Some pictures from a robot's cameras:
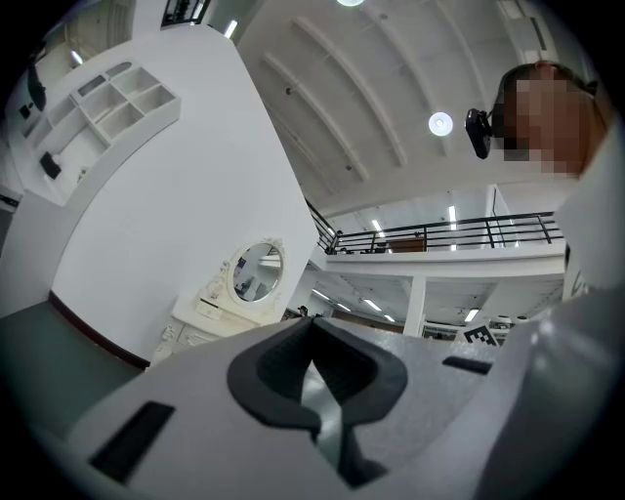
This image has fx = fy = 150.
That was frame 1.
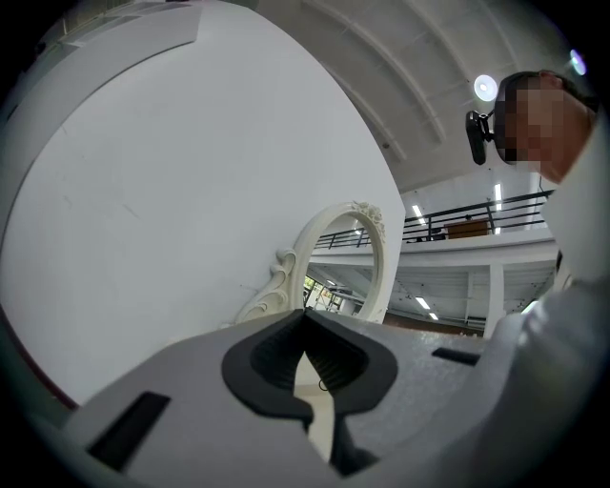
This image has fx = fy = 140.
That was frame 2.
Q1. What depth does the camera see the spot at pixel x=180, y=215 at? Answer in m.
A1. 0.33

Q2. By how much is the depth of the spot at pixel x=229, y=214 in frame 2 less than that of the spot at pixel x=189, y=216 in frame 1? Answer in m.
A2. 0.55

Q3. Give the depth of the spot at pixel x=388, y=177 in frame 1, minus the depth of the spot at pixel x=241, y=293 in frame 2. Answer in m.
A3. 4.31

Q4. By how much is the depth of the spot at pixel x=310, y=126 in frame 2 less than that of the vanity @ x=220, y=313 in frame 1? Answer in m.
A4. 0.28

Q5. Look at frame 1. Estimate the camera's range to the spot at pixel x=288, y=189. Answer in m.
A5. 1.62

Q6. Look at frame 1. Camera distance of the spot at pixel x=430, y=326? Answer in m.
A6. 1.94

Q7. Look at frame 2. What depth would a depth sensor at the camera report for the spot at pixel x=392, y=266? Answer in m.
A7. 0.86

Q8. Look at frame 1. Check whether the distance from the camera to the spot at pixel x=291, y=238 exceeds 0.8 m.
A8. yep

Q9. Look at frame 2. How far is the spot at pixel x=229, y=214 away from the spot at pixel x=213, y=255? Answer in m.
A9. 0.13

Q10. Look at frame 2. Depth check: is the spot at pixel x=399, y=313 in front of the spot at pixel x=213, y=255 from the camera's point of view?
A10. nope

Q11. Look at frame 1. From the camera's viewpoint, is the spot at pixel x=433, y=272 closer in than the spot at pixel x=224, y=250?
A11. nope

